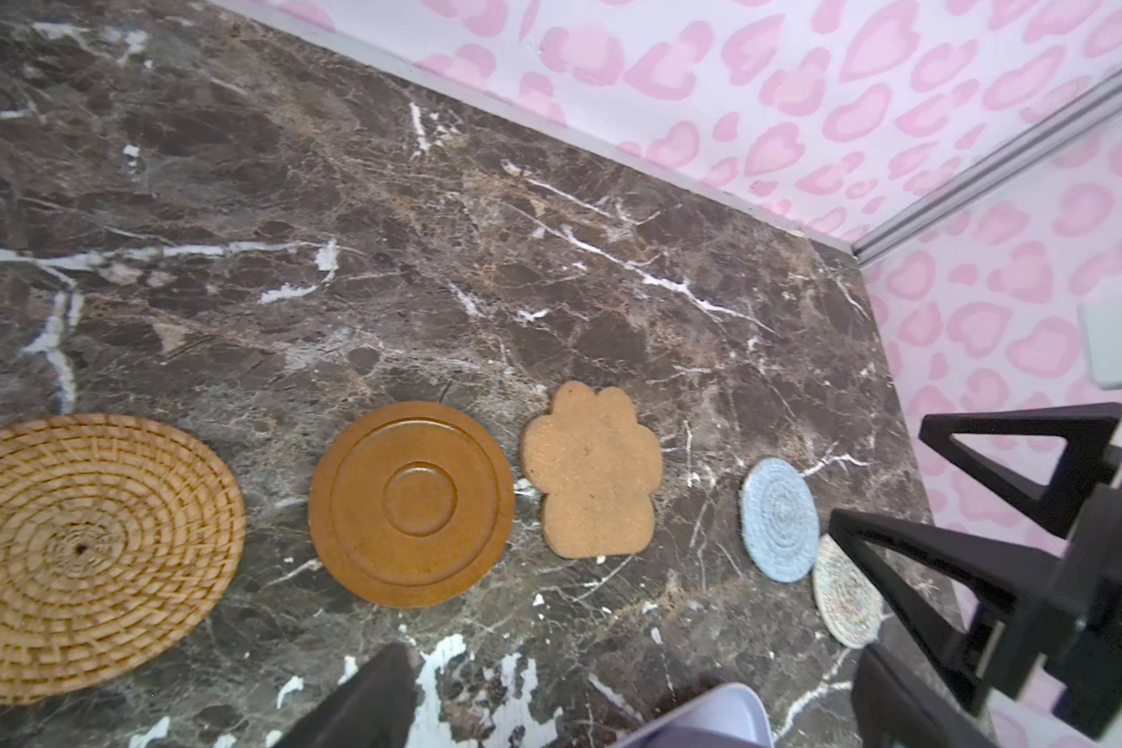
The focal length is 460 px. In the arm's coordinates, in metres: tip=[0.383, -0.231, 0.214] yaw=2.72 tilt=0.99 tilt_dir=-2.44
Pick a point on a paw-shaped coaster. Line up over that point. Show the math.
Paw-shaped coaster: pixel (594, 462)
Where the gripper would land: (414, 636)
Error right in the image: about 0.104 m
Error up in the image: about 0.105 m
Image right, in the arm's axes = (cos(yaw), sin(yaw)) = (cos(2.72), sin(2.72)) = (-0.912, 0.409)
Image up, in the arm's axes = (-sin(yaw), cos(yaw)) = (-0.409, -0.912)
Move = error right * image right + error up * image up = 0.104 * (-0.912, 0.409) + 0.105 * (-0.409, -0.912) = (-0.138, -0.053) m
New position = tip + move = (0.383, -0.231) + (-0.138, -0.053) = (0.245, -0.284) m
Length of the move = sqrt((-0.138)^2 + (-0.053)^2) = 0.148 m
Lined up already (within 0.02 m)? 0.148 >= 0.02, so no
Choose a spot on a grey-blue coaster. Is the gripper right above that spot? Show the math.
Grey-blue coaster: pixel (781, 528)
Where the gripper would land: (414, 636)
Error right in the image: about 0.305 m
Error up in the image: about 0.077 m
Image right, in the arm's axes = (cos(yaw), sin(yaw)) = (cos(2.72), sin(2.72)) = (-0.912, 0.409)
Image up, in the arm's axes = (-sin(yaw), cos(yaw)) = (-0.409, -0.912)
Move = error right * image right + error up * image up = 0.305 * (-0.912, 0.409) + 0.077 * (-0.409, -0.912) = (-0.310, 0.055) m
New position = tip + move = (0.383, -0.231) + (-0.310, 0.055) = (0.073, -0.176) m
Length of the move = sqrt((-0.310)^2 + 0.055^2) = 0.315 m
Lined up (within 0.02 m)? 0.315 >= 0.02, so no
